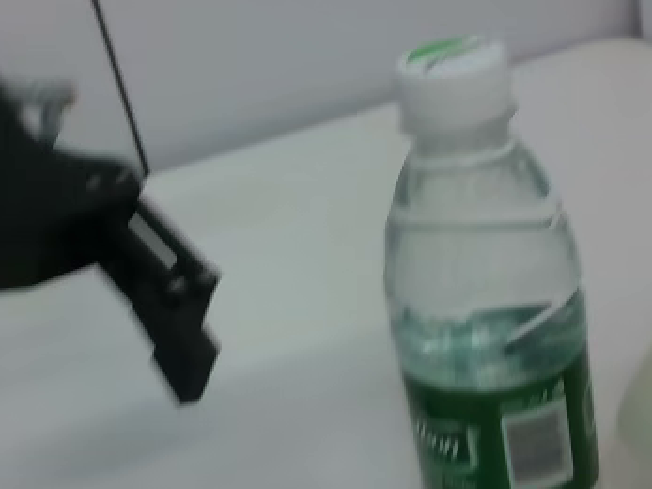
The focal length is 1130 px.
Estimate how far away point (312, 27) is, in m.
0.774
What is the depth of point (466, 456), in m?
0.354
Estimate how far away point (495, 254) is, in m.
0.326
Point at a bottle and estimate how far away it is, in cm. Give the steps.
Pixel: (485, 294)
Opposite edges: (391, 325), (582, 295)
Size in the image = √((582 − 391)² + (325 − 295)²) = 193 px
Physical size ≈ 5.7 cm
Depth = focal length × physical size / size in the image = 1130 × 5.7 / 193 = 33.4 cm
